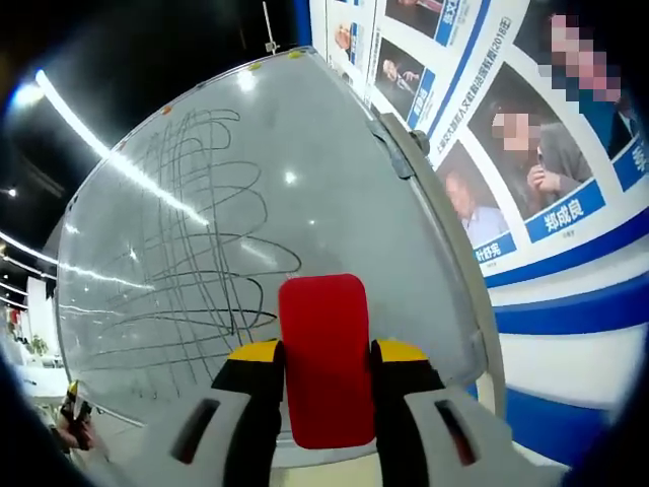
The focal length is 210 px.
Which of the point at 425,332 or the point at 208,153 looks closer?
the point at 425,332

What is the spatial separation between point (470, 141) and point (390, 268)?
30.2cm

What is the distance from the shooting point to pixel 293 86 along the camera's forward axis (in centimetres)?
25.8

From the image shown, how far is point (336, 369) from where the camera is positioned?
0.312ft

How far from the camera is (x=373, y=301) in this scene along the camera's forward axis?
6.65 inches

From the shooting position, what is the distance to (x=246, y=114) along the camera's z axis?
0.245m

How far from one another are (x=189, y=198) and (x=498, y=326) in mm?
581

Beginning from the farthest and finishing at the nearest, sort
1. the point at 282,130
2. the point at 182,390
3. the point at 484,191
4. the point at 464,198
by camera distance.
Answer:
1. the point at 464,198
2. the point at 484,191
3. the point at 282,130
4. the point at 182,390

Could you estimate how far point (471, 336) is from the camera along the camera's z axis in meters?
0.152

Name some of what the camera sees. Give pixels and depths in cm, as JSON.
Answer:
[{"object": "whiteboard", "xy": [304, 203], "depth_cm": 19.7}]

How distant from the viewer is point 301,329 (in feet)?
0.340

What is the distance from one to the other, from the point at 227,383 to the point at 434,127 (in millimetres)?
500

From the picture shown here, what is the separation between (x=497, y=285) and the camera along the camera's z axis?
0.311m

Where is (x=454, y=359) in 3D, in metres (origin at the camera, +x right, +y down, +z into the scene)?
(0.117, 0.103, 0.148)

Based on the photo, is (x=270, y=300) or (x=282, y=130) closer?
(x=270, y=300)

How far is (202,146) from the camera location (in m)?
0.234

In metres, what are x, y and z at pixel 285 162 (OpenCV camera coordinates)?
(-0.043, -0.089, 0.212)

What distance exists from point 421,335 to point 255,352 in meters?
0.136
